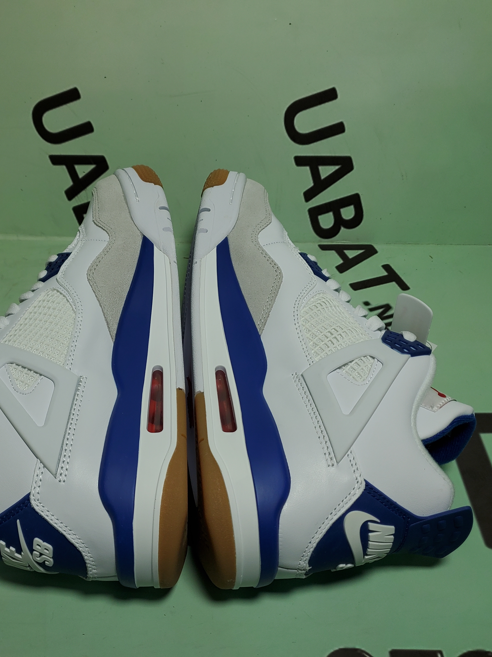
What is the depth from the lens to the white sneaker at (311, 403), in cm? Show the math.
Opposite edges: (240, 173), (240, 587)
True size across the view ≈ 26.0 cm
Size in pixels = 587 − 173 = 414 px
Focal length ≈ 660 px
Distance from the camera = focal length × true size ÷ size in pixels = 660 × 26.0 ÷ 414 = 41.4 cm
